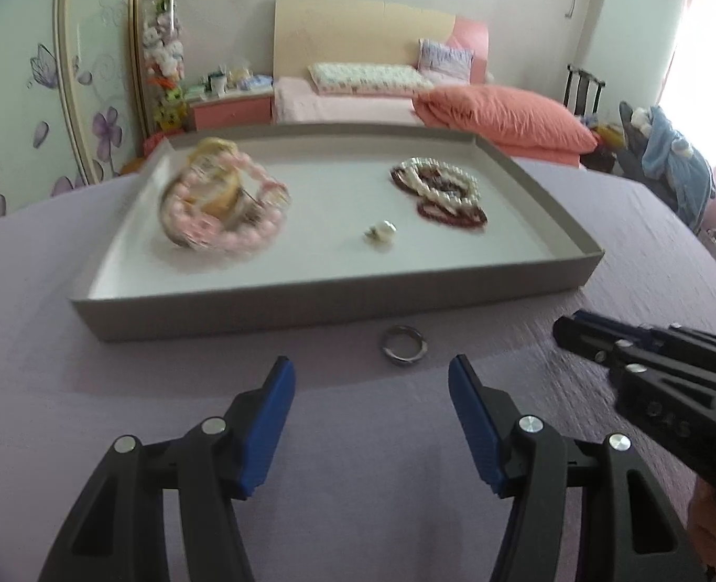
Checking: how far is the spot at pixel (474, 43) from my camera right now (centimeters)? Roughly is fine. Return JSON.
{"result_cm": 168}

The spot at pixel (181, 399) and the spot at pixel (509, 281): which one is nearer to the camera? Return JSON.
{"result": "spot at pixel (181, 399)"}

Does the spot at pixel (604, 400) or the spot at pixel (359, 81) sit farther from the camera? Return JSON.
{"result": "spot at pixel (359, 81)"}

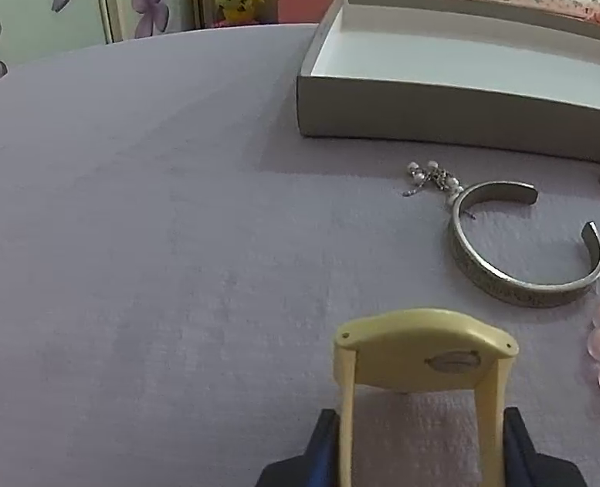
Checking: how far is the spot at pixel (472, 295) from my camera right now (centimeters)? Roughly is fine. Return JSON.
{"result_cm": 16}

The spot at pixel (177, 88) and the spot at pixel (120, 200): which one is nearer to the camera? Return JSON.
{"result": "spot at pixel (120, 200)"}

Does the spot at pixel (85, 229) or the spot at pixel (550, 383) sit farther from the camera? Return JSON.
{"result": "spot at pixel (85, 229)"}

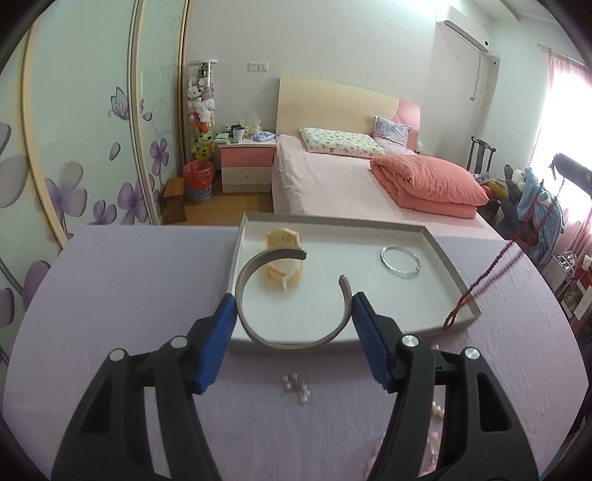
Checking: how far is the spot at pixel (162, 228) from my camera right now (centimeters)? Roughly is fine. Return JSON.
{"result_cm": 35}

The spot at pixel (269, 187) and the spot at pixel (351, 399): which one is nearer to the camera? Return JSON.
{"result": "spot at pixel (351, 399)"}

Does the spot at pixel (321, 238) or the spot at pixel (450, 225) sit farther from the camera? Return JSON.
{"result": "spot at pixel (450, 225)"}

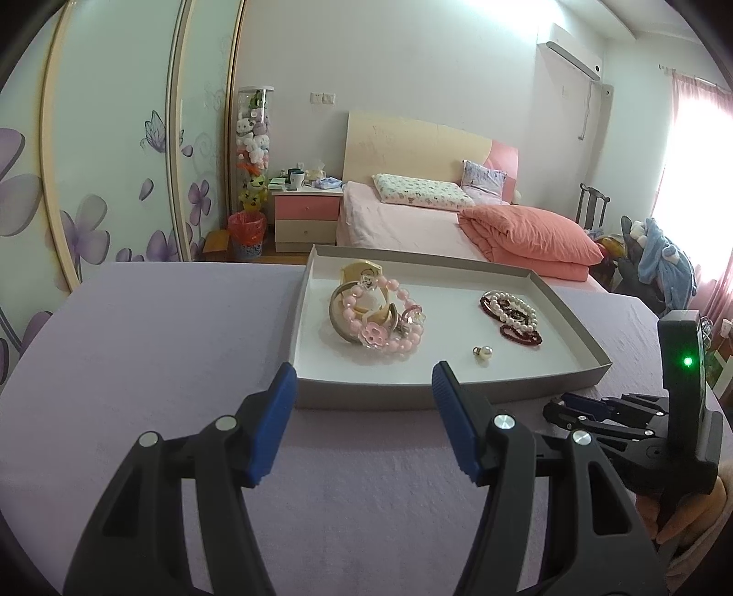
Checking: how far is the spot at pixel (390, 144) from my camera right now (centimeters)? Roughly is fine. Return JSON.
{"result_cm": 186}

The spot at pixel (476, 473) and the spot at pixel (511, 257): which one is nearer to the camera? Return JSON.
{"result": "spot at pixel (476, 473)"}

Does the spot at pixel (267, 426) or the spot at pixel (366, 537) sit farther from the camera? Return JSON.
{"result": "spot at pixel (366, 537)"}

